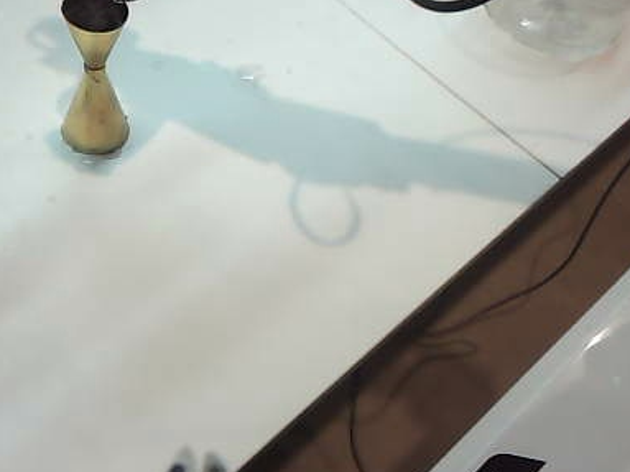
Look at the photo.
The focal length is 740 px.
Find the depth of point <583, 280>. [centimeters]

153.8

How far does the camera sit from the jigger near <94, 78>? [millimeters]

524

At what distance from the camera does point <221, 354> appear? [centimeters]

50.7

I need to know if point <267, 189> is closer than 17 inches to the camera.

no

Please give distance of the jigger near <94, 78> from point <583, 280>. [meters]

1.243

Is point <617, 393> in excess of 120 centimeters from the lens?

no

